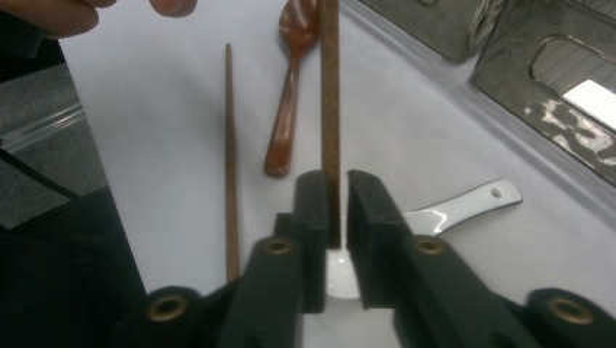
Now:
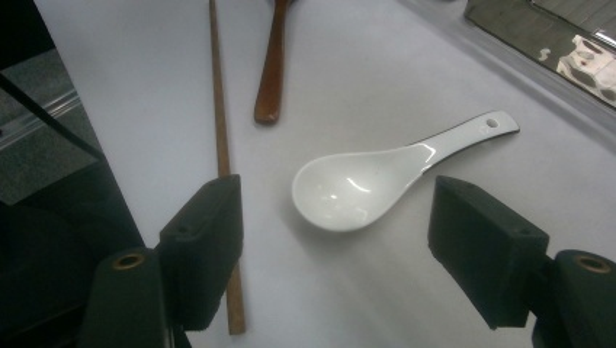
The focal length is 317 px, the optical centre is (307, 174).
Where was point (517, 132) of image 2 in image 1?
[520, 203]
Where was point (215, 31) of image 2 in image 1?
[230, 77]
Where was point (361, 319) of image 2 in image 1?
out of view
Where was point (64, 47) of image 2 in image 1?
[81, 82]
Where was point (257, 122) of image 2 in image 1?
[267, 174]
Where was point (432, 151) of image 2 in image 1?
[442, 217]
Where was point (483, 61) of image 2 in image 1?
[487, 127]
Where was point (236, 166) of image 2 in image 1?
[243, 218]
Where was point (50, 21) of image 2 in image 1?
[70, 56]
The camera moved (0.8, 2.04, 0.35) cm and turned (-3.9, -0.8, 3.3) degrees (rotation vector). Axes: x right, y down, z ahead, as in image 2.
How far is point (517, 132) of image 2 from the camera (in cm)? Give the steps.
Match in image 1: (520, 203)
Lens distortion: small
Corrected for the turn = (520, 203) rotated by (3.9, 0.8, -3.3) degrees = (527, 169)
Disparity in y = 169 − 132 = 37 px
Pixels from centre = 169 − 174 = -5 px
Depth = (focal length × move down − pixels from centre × move ahead) ÷ disparity = (317 × 2.04 − (-5) × 0.35) ÷ 37 = (646.68 − (-1.75)) ÷ 37 = 648.43 ÷ 37 = 17.5 cm
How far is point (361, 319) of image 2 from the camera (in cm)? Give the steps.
Match in image 1: out of view, so can't triangulate
Estimated depth ≈ 14.7 cm
